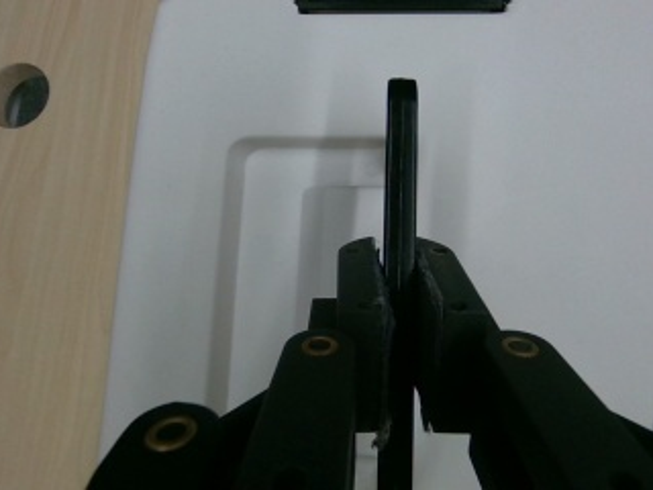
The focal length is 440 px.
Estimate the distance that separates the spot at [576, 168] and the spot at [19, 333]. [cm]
34.1 cm.
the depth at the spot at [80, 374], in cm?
29.5 cm.
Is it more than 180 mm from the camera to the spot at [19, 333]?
Yes.
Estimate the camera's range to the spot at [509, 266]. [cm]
11.4 cm.
